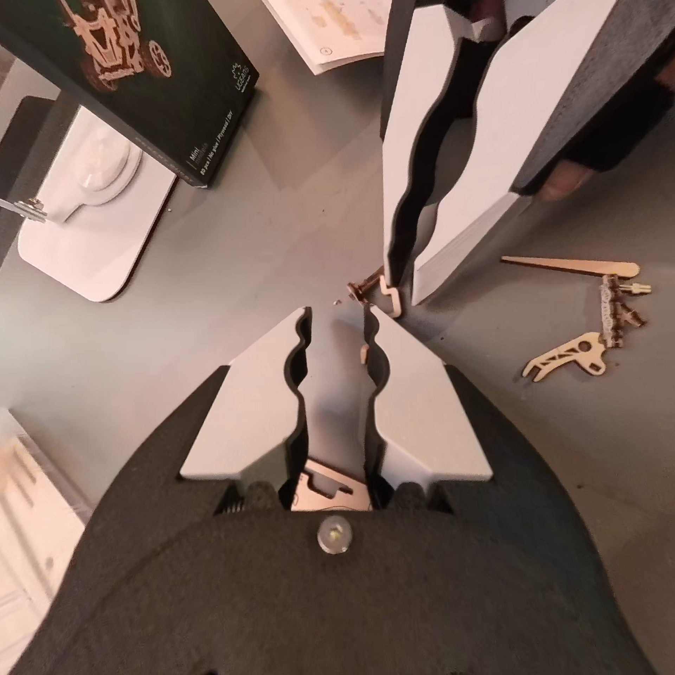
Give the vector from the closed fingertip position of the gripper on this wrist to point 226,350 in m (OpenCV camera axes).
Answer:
(-0.073, 0.024, 0.035)

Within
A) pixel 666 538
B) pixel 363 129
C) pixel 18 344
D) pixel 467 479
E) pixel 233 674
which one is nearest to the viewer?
pixel 233 674

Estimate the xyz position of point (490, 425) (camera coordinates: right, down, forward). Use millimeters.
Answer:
(39, 23, 73)

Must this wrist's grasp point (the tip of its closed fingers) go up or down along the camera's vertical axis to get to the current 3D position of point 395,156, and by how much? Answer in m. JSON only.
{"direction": "up", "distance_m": 0.062}

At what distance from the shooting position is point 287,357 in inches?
3.82

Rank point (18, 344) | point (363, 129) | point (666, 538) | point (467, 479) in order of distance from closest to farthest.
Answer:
point (467, 479)
point (666, 538)
point (363, 129)
point (18, 344)

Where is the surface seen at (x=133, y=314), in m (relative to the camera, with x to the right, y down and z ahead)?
(-0.158, -0.018, 0.219)

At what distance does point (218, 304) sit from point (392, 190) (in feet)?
0.439

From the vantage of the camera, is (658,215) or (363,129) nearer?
(658,215)

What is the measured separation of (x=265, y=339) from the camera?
106 millimetres

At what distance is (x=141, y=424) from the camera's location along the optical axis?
198 mm

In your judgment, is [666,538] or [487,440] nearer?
[487,440]

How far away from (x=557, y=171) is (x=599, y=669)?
0.122 meters

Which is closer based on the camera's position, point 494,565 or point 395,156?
point 494,565

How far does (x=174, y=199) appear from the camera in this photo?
0.225 meters

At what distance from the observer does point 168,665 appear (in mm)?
37

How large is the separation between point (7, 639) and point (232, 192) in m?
0.260

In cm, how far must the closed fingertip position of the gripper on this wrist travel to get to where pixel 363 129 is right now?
12.3

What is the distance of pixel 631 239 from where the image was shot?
12.9cm

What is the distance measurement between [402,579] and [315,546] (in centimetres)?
1.4

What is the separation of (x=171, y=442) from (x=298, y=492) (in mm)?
104

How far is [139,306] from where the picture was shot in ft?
0.716

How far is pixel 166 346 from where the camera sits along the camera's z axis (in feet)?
0.666

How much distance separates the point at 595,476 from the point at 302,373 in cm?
13.0

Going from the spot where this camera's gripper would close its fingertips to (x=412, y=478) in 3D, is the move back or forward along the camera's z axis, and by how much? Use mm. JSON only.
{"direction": "back", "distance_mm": 87}

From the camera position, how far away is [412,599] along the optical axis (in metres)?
0.042

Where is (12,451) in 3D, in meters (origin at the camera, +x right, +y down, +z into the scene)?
(-0.250, 0.088, 0.218)
